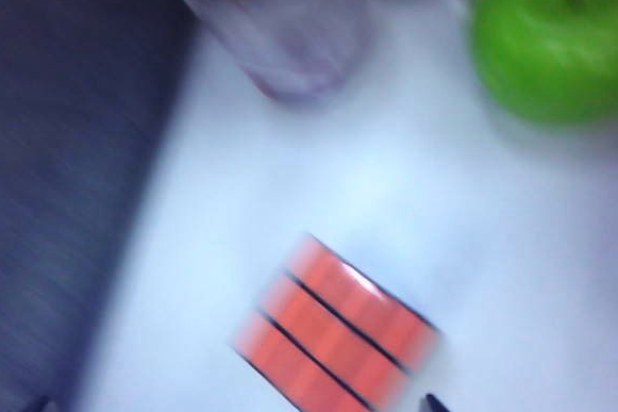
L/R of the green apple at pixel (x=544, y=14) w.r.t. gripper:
Right
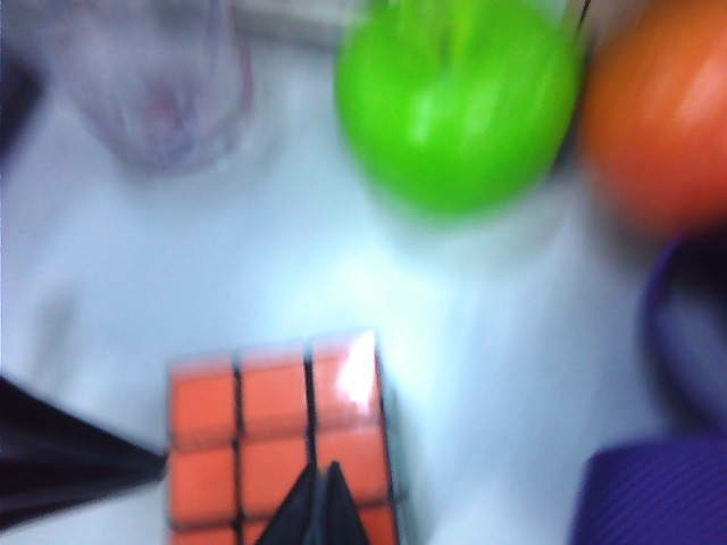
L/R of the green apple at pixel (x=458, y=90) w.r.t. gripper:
Right
